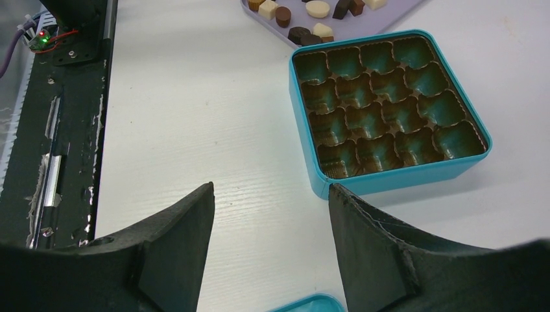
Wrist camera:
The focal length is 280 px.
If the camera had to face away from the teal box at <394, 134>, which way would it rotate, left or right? left
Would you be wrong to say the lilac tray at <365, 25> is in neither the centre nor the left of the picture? no
